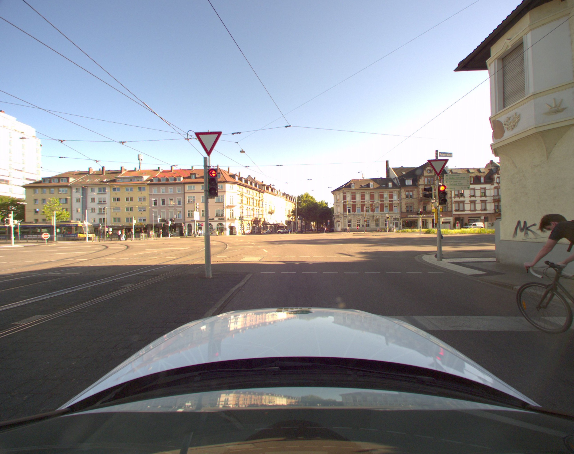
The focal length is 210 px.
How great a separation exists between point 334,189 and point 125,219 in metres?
58.2

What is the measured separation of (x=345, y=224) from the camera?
57.5 meters

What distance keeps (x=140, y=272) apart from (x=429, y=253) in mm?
12705

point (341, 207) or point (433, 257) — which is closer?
point (433, 257)

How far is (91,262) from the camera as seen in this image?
9710mm

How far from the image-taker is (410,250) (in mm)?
12734

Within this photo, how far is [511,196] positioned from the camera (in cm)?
717

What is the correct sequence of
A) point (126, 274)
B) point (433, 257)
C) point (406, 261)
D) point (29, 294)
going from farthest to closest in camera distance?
point (433, 257) → point (406, 261) → point (126, 274) → point (29, 294)

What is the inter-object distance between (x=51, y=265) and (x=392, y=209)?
6111 centimetres

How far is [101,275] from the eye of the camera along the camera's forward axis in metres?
6.74

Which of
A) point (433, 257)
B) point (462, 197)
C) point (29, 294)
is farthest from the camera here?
point (462, 197)

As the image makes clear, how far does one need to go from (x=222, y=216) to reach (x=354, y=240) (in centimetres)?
4454

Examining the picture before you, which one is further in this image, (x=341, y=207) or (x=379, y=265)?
(x=341, y=207)

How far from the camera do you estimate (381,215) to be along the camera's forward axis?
57232 millimetres

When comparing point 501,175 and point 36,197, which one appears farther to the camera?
point 36,197

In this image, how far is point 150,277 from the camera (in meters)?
6.41

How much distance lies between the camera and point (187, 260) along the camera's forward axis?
963 cm

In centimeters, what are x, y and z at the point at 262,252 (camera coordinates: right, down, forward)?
(-163, 151, 1228)

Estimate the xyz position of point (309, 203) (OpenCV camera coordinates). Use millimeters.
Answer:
(5992, -7235, 71779)

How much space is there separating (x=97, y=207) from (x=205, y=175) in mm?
72693

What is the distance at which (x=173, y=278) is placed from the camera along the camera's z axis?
20.5 feet

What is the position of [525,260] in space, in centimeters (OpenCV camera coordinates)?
(342, 50, 313)

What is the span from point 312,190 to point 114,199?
6137 cm
